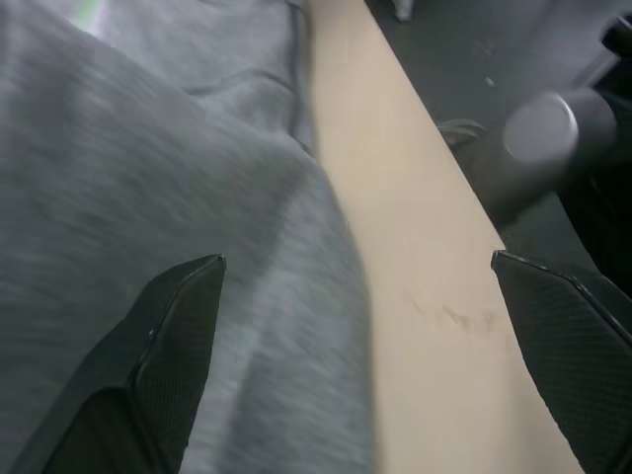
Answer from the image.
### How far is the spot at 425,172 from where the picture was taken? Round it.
20 centimetres

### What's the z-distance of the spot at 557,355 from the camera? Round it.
7 centimetres

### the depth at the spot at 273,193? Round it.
14 centimetres

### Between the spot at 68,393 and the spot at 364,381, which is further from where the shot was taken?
the spot at 364,381

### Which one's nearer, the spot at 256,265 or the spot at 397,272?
the spot at 256,265

